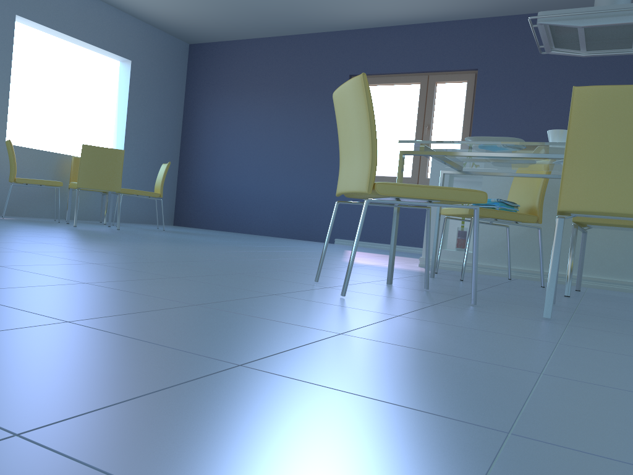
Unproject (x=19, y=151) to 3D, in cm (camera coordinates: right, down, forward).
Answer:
(-300, -87, 554)

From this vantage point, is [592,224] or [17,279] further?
[592,224]

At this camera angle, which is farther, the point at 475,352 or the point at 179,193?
the point at 179,193

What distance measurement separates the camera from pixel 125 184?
6.78 meters

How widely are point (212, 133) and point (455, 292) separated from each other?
571 centimetres

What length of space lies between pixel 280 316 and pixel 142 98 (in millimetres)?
6297

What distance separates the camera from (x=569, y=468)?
56cm

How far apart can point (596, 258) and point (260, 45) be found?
5.14 m

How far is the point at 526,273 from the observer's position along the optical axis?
334cm

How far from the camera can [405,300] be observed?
1.78 m

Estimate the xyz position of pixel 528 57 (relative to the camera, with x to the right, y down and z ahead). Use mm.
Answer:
(2113, -1787, 5455)

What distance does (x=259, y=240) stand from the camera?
532cm

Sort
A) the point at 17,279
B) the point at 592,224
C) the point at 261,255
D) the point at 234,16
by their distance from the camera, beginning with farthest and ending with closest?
the point at 234,16
the point at 261,255
the point at 592,224
the point at 17,279

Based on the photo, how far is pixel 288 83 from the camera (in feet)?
22.2

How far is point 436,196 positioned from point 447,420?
1165 millimetres

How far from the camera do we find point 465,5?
5.41m

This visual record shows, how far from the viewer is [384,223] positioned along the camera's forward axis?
20.1 feet

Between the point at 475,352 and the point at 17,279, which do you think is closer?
the point at 475,352

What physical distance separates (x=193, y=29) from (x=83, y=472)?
7.16 metres

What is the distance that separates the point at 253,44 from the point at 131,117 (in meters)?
1.80

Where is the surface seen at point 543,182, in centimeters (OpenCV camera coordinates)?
(118, -28, 285)

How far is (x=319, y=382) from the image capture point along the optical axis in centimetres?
77

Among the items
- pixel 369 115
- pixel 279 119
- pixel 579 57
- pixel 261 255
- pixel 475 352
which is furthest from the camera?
pixel 279 119
